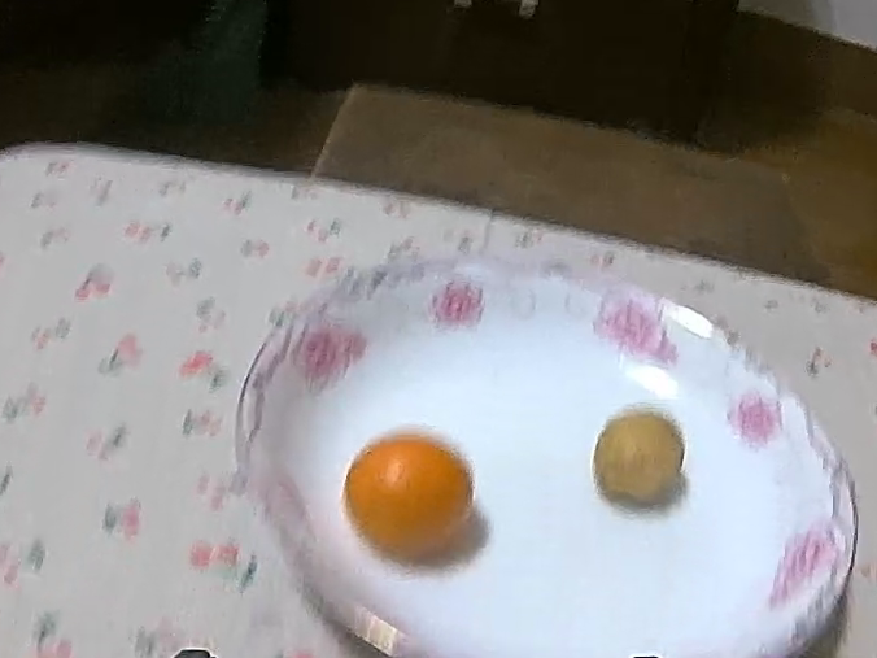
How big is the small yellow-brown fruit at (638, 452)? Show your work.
True size ≈ 3.0 cm
Edge pixels: (638, 409), (638, 505)
Size in pixels = 505 − 409 = 96 px
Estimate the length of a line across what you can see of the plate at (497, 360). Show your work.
True size ≈ 17.9 cm
Edge pixels: (238, 411), (850, 567)
Size in pixels = √((850 − 238)² + (567 − 411)²) = 632 px
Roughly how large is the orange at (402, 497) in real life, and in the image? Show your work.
True size ≈ 3.5 cm
Edge pixels: (344, 497), (471, 497)
Size in pixels = 471 − 344 = 127 px
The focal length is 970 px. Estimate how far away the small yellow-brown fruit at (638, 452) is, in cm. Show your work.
Depth = focal length × true size / size in pixels = 970 × 3.0 / 96 = 30.3 cm
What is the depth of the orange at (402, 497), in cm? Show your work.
Depth = focal length × true size / size in pixels = 970 × 3.5 / 127 = 26.7 cm
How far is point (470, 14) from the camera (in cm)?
104.1
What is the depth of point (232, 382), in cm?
32.7
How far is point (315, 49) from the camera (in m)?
1.083
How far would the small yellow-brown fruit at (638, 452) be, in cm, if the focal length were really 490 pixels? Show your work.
Depth = focal length × true size / size in pixels = 490 × 3.0 / 96 = 15.3 cm
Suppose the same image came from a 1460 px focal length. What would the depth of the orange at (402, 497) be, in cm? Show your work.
Depth = focal length × true size / size in pixels = 1460 × 3.5 / 127 = 40.2 cm
